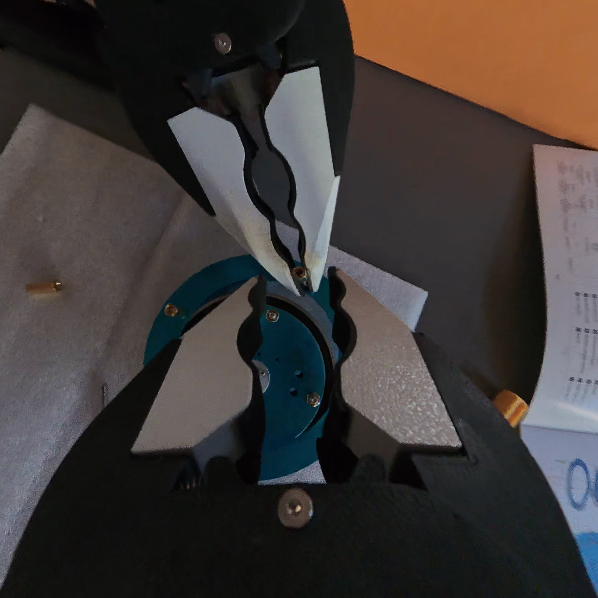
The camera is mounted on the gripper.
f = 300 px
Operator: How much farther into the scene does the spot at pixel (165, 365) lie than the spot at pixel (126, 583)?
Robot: That's about 4.2 centimetres.
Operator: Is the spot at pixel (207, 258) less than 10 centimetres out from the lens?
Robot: Nope.
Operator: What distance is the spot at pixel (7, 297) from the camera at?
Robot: I'd say 17.6 centimetres.
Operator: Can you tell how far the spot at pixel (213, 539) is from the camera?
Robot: About 4.6 centimetres.
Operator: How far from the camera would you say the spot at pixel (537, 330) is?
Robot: Around 20.7 centimetres.
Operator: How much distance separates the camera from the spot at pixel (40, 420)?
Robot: Around 17.1 centimetres.
